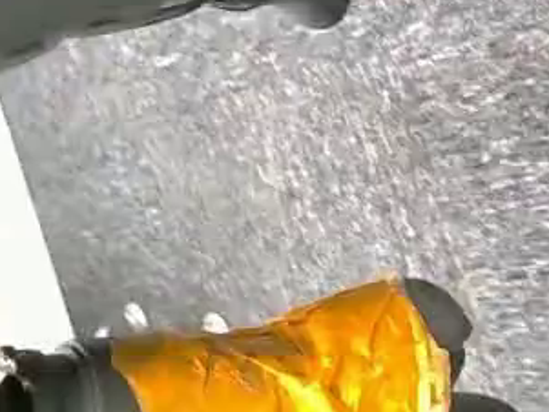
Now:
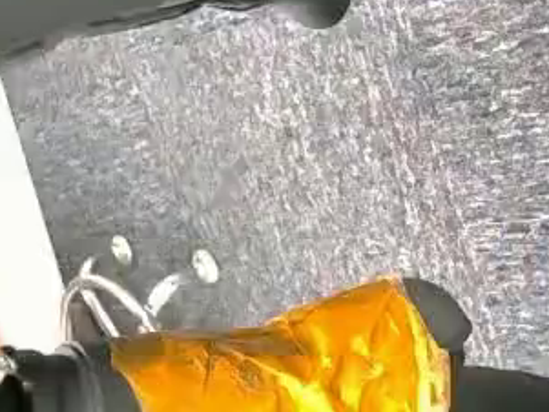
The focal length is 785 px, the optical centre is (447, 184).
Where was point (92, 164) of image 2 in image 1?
[105, 235]
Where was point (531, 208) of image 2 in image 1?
[527, 255]
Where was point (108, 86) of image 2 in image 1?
[118, 157]
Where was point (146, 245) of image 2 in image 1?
[159, 311]
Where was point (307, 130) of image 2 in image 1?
[309, 190]
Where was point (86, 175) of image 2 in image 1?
[100, 245]
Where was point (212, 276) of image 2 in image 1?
hidden
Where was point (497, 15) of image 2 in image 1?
[483, 70]
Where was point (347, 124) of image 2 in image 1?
[346, 183]
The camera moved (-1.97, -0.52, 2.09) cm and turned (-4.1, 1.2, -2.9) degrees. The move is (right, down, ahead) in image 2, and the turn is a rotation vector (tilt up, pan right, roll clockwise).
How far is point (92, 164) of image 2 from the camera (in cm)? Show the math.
In image 1: (105, 235)
Lens distortion: small
With the camera's turn undone = (105, 235) rotated by (4.1, -1.2, 2.9) degrees = (85, 161)
Parallax in x = 85 - 92 = -7 px, too small to triangulate
Estimated depth ~ 109.0 cm
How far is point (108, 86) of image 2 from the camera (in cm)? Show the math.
In image 1: (118, 157)
Lens distortion: small
With the camera's turn undone = (118, 157) rotated by (4.1, -1.2, 2.9) degrees = (100, 83)
Parallax in x = 100 - 108 = -8 px, too small to triangulate
Estimated depth ~ 101.8 cm
